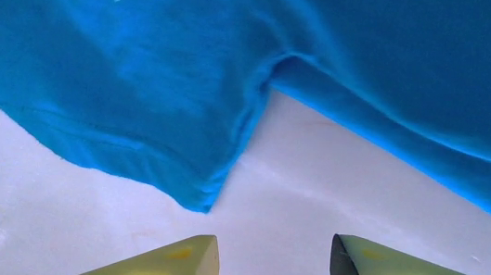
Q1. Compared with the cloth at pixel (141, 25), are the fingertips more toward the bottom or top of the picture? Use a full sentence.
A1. The fingertips are closer to the bottom edge than the cloth at pixel (141, 25).

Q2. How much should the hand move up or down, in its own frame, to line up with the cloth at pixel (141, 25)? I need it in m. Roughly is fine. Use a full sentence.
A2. The gripper's vertical error to the cloth at pixel (141, 25), expressed in its own frame, is 0.05 meters up.

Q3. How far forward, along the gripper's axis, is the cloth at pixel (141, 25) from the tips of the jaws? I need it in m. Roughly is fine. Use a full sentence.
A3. The forward distance from the fingertips along the gripper's pointing direction to the cloth at pixel (141, 25) is 0.06 meters.

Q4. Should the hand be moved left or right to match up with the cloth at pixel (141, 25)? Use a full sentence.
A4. To reach the cloth at pixel (141, 25), the hand has to go left.

